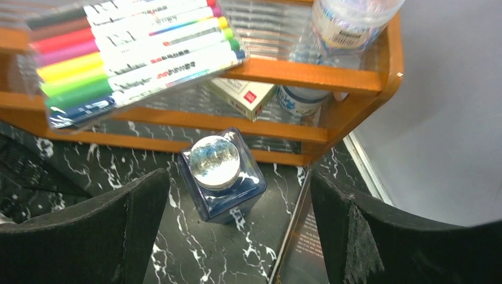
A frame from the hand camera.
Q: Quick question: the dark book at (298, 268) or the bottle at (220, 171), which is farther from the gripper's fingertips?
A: the dark book
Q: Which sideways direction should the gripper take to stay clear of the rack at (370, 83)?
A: left
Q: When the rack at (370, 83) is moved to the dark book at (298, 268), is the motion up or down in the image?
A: down
